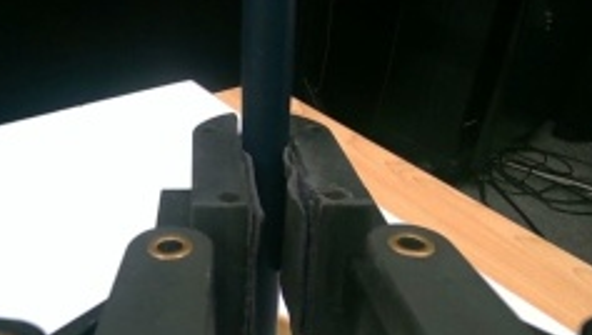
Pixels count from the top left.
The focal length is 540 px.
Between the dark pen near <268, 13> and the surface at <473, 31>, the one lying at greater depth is the surface at <473, 31>.
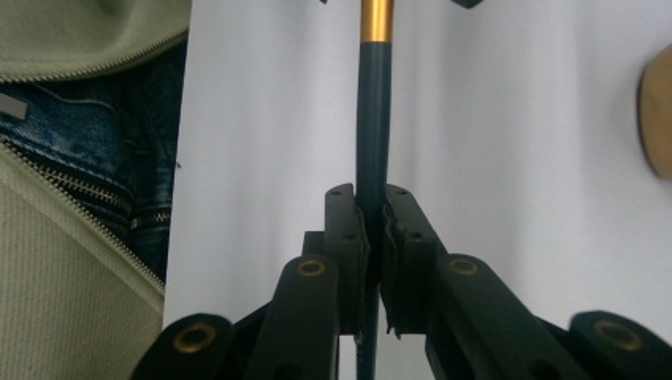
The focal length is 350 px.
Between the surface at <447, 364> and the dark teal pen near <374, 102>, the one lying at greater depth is the dark teal pen near <374, 102>.
